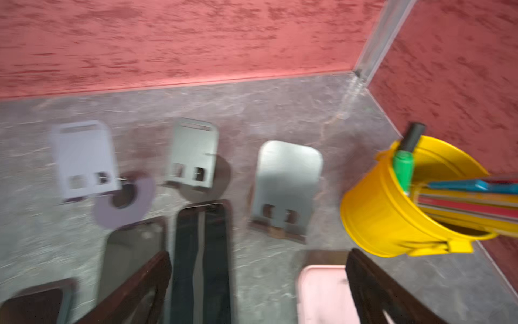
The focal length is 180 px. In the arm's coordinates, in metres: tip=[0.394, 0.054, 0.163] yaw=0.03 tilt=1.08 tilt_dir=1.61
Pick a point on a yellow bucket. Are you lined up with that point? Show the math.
Yellow bucket: pixel (386, 207)
Spot straight below the gripper: (255, 280)
Gap right in the image ≈ 0.128 m
Gap up in the image ≈ 0.051 m
Image right, in the arm's axes = (cos(yaw), sin(yaw)) = (cos(0.03), sin(0.03)) = (1.000, 0.030)
Image up, in the arm's axes = (-sin(yaw), cos(yaw)) = (-0.030, 1.000)
Move = gap right × image right + gap up × image up = 0.128 × (1.000, 0.030) + 0.051 × (-0.030, 1.000) = (0.126, 0.055) m
New position = tip + move = (0.394, 0.054) + (0.126, 0.055) = (0.520, 0.109) m
Distance to move = √(0.126² + 0.055²) = 0.137 m
Lined up (within 0.02 m)? 0.137 ≥ 0.02, so no
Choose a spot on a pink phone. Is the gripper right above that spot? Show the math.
Pink phone: pixel (322, 294)
Spot straight below the gripper: (255, 280)
Gap right in the image ≈ 0.069 m
Gap up in the image ≈ -0.013 m
Image right, in the arm's axes = (cos(yaw), sin(yaw)) = (cos(0.03), sin(0.03)) = (1.000, 0.030)
Image up, in the arm's axes = (-sin(yaw), cos(yaw)) = (-0.030, 1.000)
Move = gap right × image right + gap up × image up = 0.069 × (1.000, 0.030) + (-0.013) × (-0.030, 1.000) = (0.069, -0.011) m
New position = tip + move = (0.394, 0.054) + (0.069, -0.011) = (0.463, 0.043) m
Distance to move = √(0.069² + (-0.011)²) = 0.070 m
Lined up (within 0.02 m)? 0.070 ≥ 0.02, so no
